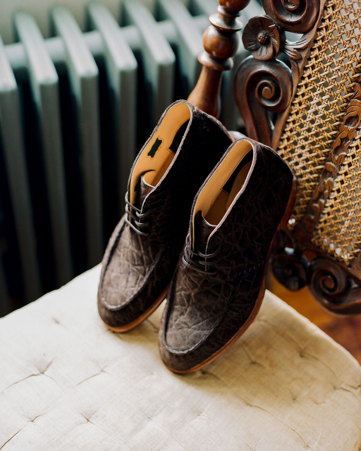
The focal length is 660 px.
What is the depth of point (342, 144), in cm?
71.5
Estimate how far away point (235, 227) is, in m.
0.664
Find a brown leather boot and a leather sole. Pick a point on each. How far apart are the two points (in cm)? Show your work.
Brown leather boot: pixel (225, 255), depth ~ 67.4 cm
Leather sole: pixel (259, 297), depth ~ 72.6 cm
Gap across the image ~ 6.3 cm
Depth gap = 72.6 - 67.4 = 5.2 cm
Straight-line distance = sqrt(gap across the image**2 + depth gap**2) = sqrt(6.3**2 + 5.2**2) = 8.2 cm
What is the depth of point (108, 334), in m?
0.747
